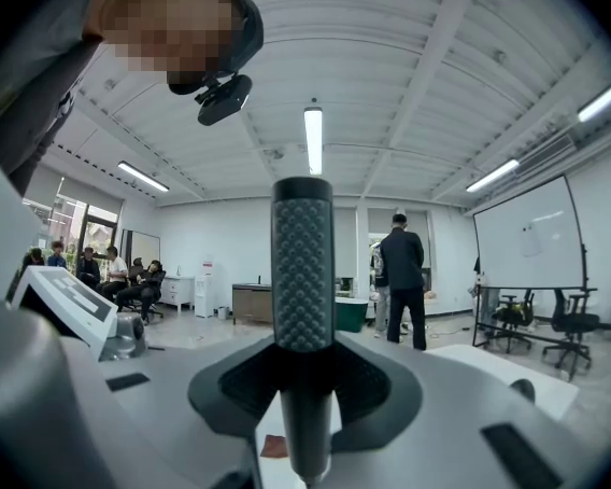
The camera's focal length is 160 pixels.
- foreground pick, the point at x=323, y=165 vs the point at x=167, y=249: the point at x=323, y=165
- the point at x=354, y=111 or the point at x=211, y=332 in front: the point at x=354, y=111
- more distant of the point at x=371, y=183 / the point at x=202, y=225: the point at x=202, y=225
